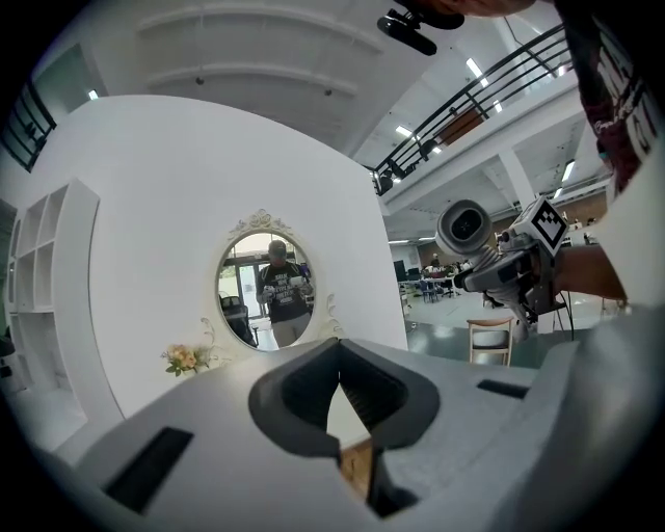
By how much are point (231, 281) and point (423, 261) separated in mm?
6343

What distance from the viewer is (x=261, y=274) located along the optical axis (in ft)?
2.27

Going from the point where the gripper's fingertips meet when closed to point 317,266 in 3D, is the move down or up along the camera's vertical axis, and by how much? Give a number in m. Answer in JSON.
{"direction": "up", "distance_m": 0.040}

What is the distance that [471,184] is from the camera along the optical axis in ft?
7.12

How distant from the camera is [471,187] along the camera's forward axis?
232.4 cm

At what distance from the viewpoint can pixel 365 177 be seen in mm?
1092

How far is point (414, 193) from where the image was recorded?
267.5 centimetres

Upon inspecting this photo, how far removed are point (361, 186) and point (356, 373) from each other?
1.16 metres

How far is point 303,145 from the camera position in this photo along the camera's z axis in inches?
35.48

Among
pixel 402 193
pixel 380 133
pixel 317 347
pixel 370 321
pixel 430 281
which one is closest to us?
pixel 317 347

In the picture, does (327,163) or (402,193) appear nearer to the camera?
(327,163)

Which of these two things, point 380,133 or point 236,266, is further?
point 380,133

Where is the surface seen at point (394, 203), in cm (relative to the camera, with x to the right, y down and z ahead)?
(133.3, -132.9, 318.3)

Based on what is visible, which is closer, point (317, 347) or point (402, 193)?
point (317, 347)

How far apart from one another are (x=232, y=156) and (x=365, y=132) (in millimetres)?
4495

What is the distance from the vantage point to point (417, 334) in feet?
8.21

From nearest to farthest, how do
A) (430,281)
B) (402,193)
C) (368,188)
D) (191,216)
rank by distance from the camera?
(191,216)
(368,188)
(402,193)
(430,281)

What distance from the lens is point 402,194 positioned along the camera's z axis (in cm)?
292.7

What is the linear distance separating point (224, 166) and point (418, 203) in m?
3.40

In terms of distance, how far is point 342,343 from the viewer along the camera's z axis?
100 mm

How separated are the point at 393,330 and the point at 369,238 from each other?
617 mm

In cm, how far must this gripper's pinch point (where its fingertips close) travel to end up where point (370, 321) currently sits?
83.1

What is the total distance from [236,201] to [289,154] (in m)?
0.46

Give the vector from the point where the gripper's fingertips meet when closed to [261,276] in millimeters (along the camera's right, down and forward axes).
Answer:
(-342, 8, 581)

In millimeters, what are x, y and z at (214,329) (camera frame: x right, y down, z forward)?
(-500, 279, 541)

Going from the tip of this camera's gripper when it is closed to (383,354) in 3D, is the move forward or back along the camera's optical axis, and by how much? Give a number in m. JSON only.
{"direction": "back", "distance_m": 0.033}

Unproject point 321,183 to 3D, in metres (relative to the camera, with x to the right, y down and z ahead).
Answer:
(-0.071, -0.489, 0.891)
